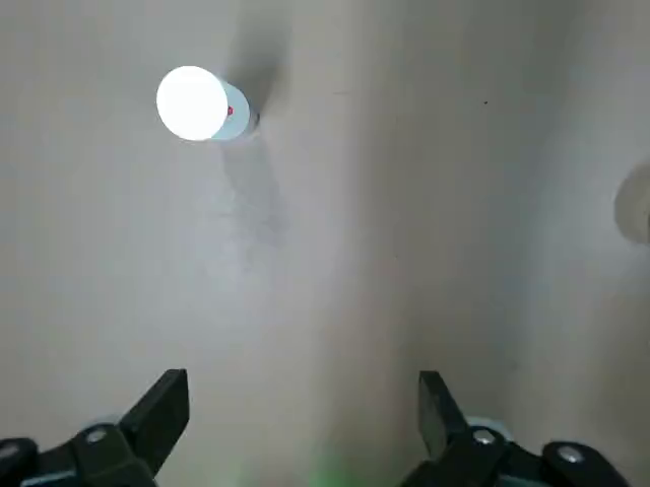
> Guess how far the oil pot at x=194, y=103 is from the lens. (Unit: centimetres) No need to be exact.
33 centimetres
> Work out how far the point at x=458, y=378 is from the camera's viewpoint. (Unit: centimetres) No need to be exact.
61 centimetres
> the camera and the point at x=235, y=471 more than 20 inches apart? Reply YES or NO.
YES
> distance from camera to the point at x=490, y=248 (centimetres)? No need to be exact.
55 centimetres
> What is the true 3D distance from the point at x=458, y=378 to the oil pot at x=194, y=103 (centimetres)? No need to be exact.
53 centimetres
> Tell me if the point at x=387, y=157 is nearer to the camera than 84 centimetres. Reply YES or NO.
YES
